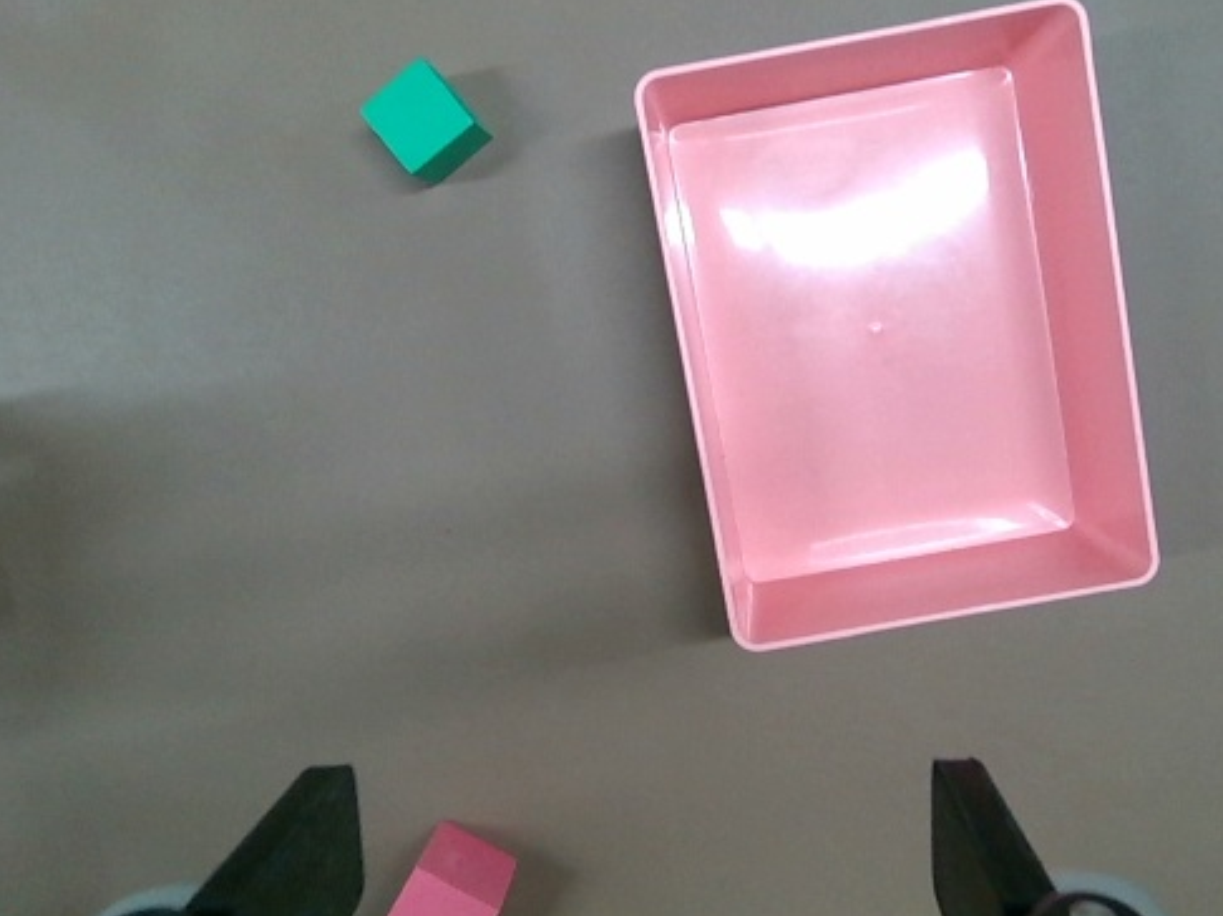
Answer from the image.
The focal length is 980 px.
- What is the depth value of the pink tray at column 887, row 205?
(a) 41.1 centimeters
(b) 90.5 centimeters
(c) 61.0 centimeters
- c
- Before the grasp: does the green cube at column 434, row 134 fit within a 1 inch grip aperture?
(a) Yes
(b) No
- b
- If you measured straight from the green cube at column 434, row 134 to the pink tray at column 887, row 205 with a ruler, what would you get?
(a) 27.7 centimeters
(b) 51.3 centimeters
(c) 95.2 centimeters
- a
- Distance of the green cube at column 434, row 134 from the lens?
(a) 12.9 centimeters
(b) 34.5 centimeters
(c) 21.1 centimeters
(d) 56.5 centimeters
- d
